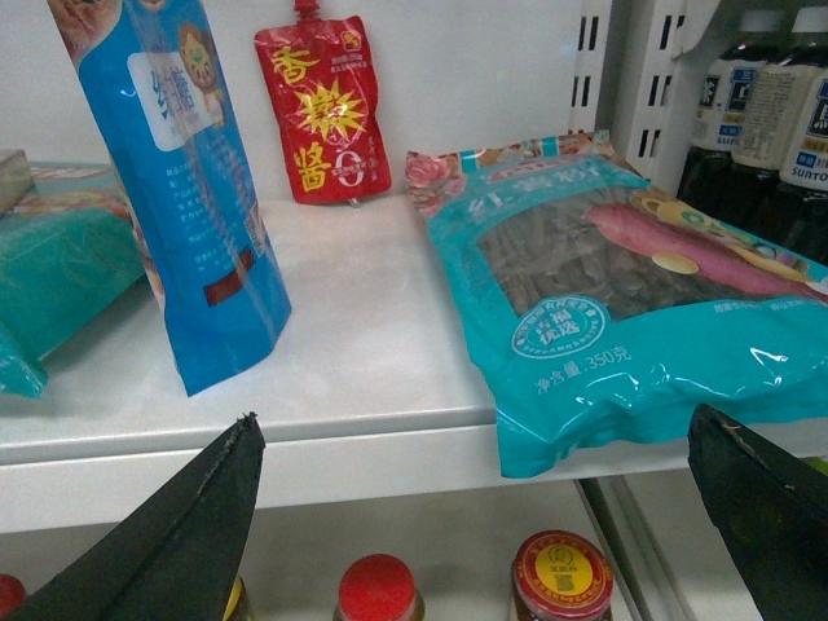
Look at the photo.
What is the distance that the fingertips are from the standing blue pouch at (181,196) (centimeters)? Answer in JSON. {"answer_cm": 16.7}
